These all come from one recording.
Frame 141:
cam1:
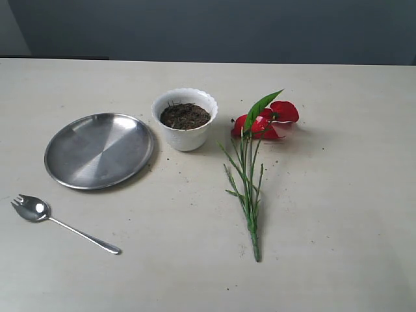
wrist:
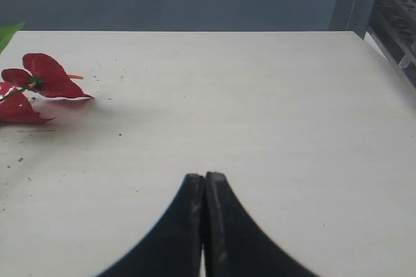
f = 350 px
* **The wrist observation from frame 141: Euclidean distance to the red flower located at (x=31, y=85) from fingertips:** 36.6 centimeters.
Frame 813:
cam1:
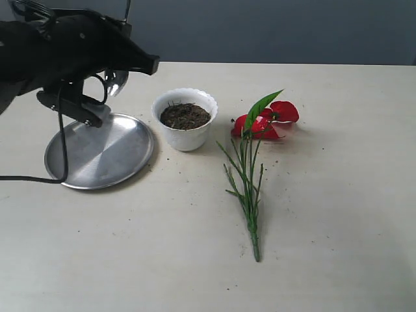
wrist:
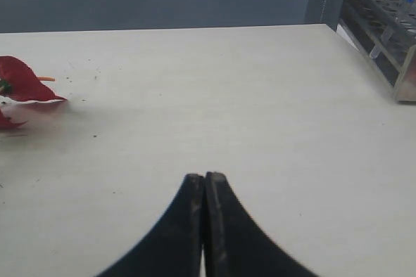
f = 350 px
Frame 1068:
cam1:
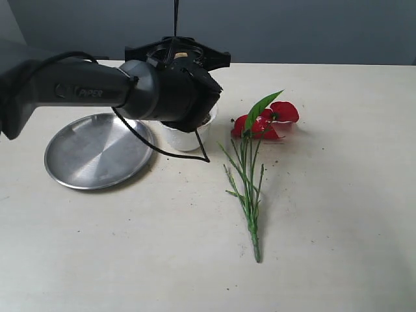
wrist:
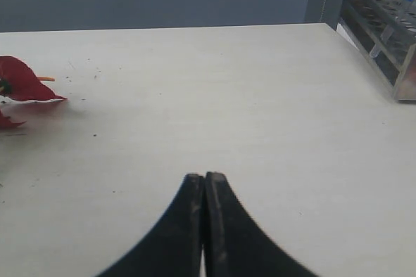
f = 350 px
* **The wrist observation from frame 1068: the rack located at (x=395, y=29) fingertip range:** 44.2 centimeters.
